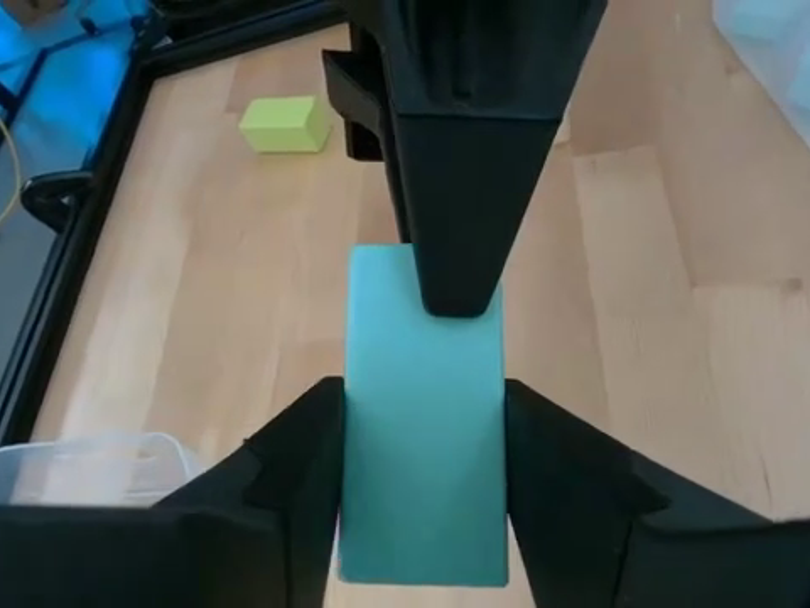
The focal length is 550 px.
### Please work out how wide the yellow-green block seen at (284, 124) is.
Around 3.9cm

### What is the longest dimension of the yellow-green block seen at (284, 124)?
Around 7.0cm

